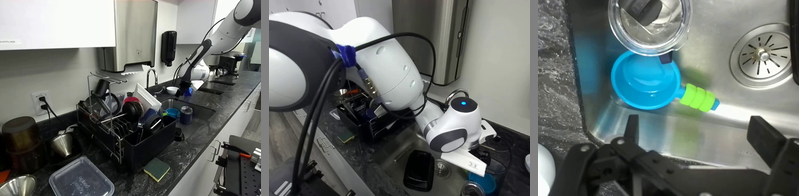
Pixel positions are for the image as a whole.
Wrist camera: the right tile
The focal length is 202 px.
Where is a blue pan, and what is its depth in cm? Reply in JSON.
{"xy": [646, 80], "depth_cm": 38.9}
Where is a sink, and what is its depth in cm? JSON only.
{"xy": [706, 138], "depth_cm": 37.7}
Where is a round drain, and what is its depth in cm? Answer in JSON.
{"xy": [762, 57], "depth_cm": 34.6}
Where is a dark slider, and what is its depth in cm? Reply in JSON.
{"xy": [642, 10], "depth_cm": 21.4}
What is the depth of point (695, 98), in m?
0.340
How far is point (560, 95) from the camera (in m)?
0.257
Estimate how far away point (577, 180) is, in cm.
8.5
